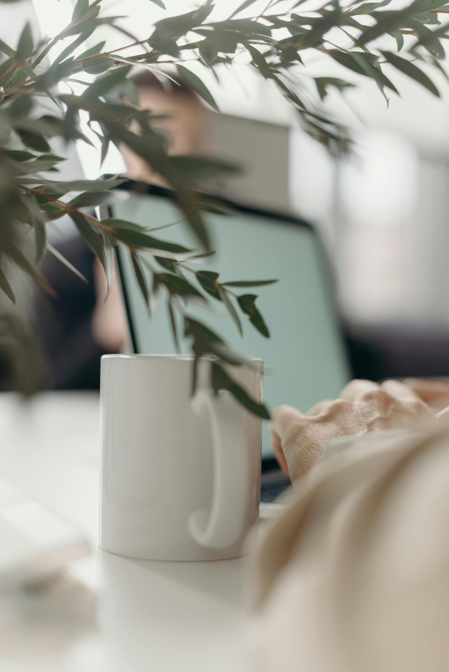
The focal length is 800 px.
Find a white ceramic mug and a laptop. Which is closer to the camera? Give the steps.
White ceramic mug: pixel (176, 460), depth ≈ 38.6 cm
Laptop: pixel (281, 302), depth ≈ 75.9 cm
Depths: 38.6 < 75.9
Closer: white ceramic mug
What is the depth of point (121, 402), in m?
0.394
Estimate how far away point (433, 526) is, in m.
0.245
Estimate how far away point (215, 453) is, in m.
0.384
